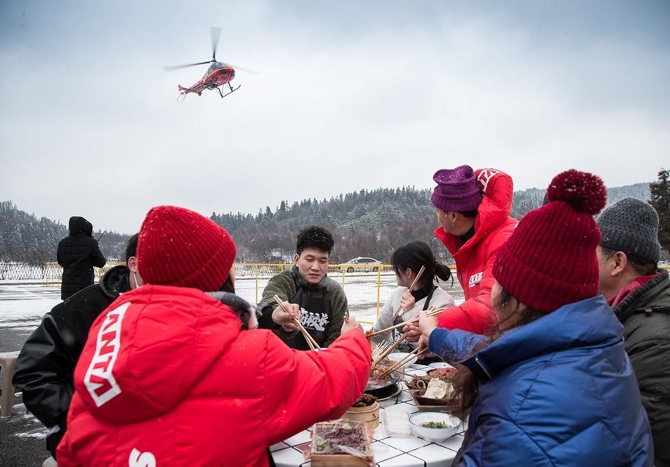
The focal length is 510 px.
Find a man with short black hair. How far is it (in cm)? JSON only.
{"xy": [66, 346], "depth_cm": 163.9}
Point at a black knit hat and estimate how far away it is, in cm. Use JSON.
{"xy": [631, 229], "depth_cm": 156.6}
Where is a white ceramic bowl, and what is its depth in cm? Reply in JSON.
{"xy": [434, 431], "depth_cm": 145.2}
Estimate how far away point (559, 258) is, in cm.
107.8
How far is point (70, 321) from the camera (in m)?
1.659
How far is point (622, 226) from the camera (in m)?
1.577
